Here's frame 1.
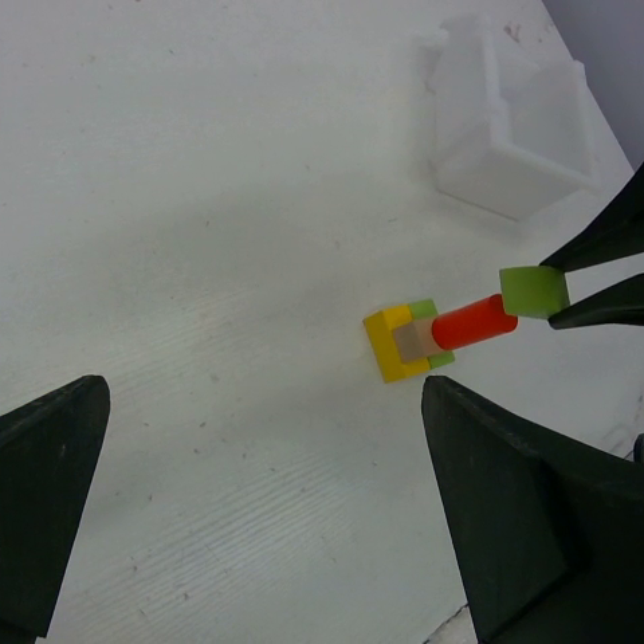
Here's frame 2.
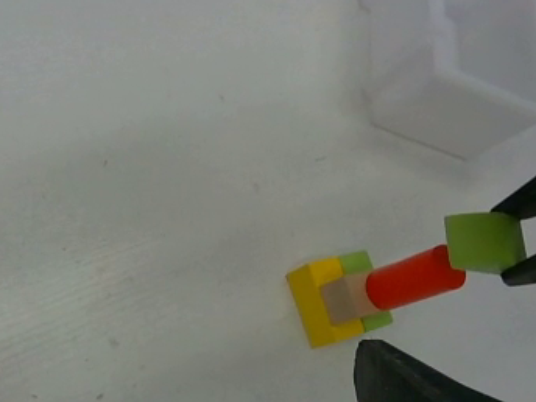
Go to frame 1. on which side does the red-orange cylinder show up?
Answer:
right
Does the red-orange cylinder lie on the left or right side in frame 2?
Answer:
right
